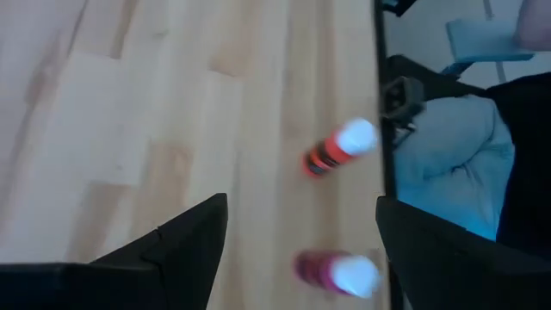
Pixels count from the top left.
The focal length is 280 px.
Tell me the name of whichever is farther from the gripper's fingertips, the orange paint bottle located at (350, 141) or the white cap located at (355, 272). the orange paint bottle
Vertically in the frame, which direction is the pink paint bottle located at (337, 271) from the orange paint bottle located at (350, 141): down or up? down
Without moving the gripper, would the pink paint bottle located at (337, 271) need to be moved left to get in line with it? (yes/no) yes
If the gripper travels 200mm the way it's pointing, do its fingertips pass the point level with the pink paint bottle located at (337, 271)? (yes/no) yes
